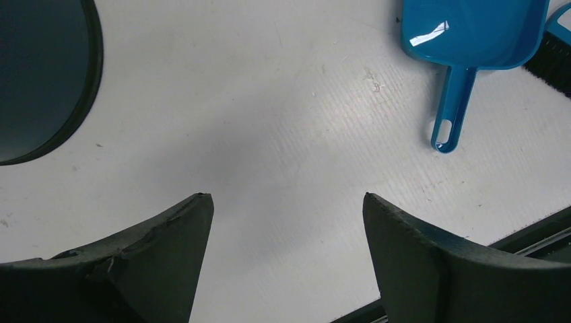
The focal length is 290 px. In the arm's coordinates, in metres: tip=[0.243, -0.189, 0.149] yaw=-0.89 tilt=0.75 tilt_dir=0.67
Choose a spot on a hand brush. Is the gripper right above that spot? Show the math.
Hand brush: at (548, 65)
Spot straight below the gripper: (293, 169)
Offset right in the image ~ 0.229 m
Offset up in the image ~ 0.097 m
Image right, in the arm's axes = (cos(yaw), sin(yaw)) = (cos(-0.89), sin(-0.89)) = (0.629, -0.777)
Image up, in the arm's axes = (-sin(yaw), cos(yaw)) = (0.777, 0.629)
Move = offset right * image right + offset up * image up = 0.229 * (0.629, -0.777) + 0.097 * (0.777, 0.629) = (0.219, -0.117) m
Goal = tip + move = (0.243, -0.189) + (0.219, -0.117) = (0.462, -0.306) m
Length of the move = sqrt(0.219**2 + (-0.117)**2) = 0.248 m
Lined up (within 0.02 m)? 0.248 >= 0.02, so no
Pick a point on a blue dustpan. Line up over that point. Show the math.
Blue dustpan: at (471, 35)
Spot straight below the gripper: (293, 169)
Offset right in the image ~ 0.158 m
Offset up in the image ~ 0.123 m
Image right, in the arm's axes = (cos(yaw), sin(yaw)) = (cos(-0.89), sin(-0.89)) = (0.629, -0.777)
Image up, in the arm's axes = (-sin(yaw), cos(yaw)) = (0.777, 0.629)
Move = offset right * image right + offset up * image up = 0.158 * (0.629, -0.777) + 0.123 * (0.777, 0.629) = (0.195, -0.045) m
Goal = tip + move = (0.243, -0.189) + (0.195, -0.045) = (0.438, -0.234) m
Length of the move = sqrt(0.195**2 + (-0.045)**2) = 0.200 m
Already lined up (within 0.02 m)? 0.200 >= 0.02, so no
